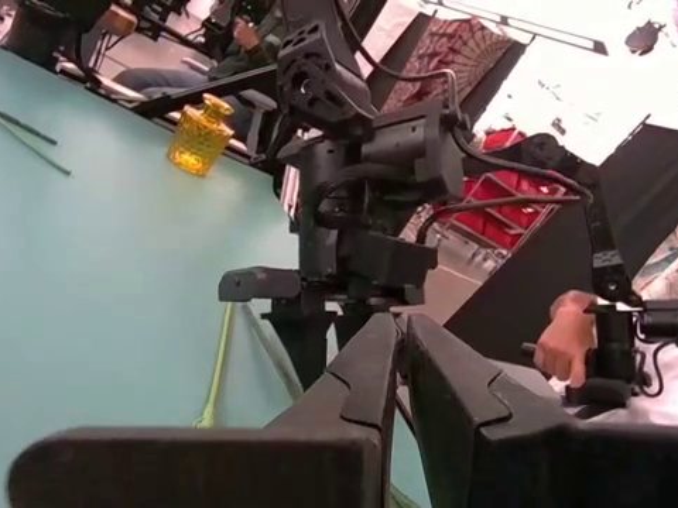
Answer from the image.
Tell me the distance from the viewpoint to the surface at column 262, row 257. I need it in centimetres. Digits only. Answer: 56.1
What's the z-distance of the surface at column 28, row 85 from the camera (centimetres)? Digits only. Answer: 58.9
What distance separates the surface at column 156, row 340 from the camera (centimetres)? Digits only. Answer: 34.9
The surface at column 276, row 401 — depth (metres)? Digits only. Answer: 0.366
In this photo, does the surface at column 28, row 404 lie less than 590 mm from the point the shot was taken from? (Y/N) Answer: Y
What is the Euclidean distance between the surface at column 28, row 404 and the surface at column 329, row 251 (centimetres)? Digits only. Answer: 20.1
